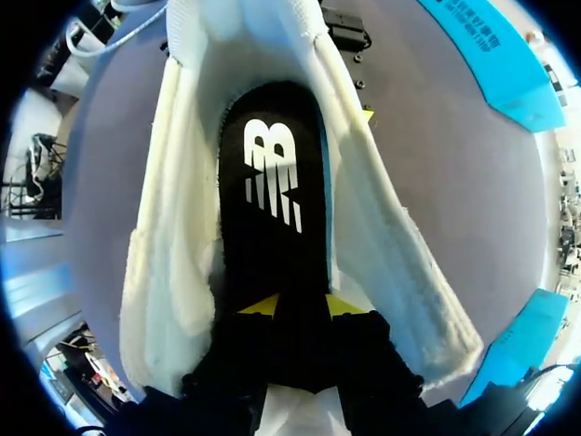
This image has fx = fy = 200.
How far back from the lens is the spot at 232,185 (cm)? 9.9
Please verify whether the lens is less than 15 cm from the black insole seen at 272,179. Yes
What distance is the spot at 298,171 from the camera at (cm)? 9.1
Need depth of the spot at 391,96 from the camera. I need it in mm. 135
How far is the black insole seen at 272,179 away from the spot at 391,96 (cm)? 14.1
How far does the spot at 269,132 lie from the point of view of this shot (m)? 0.090
